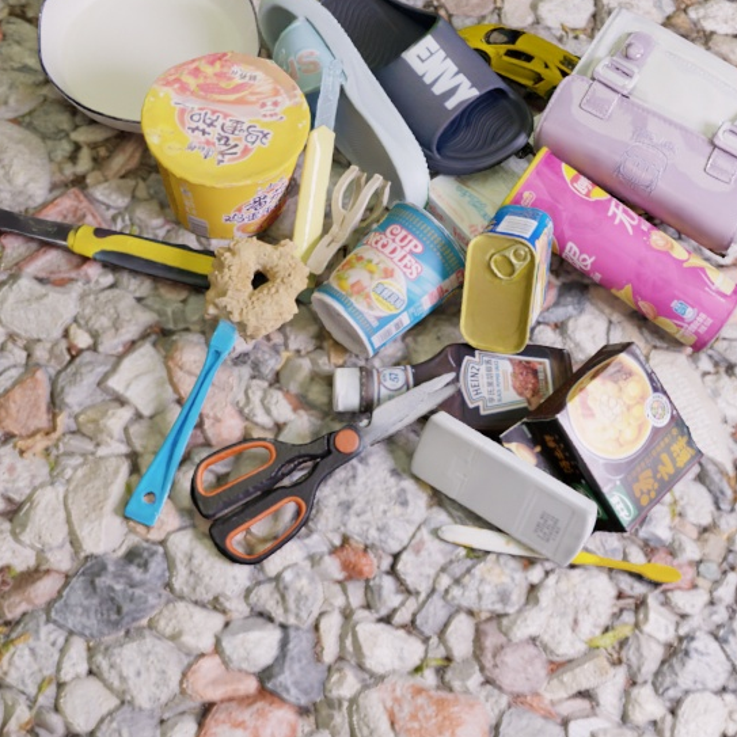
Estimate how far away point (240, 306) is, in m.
0.966
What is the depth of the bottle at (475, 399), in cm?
101.3
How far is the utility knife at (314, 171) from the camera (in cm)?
105.1
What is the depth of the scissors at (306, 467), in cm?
96.5
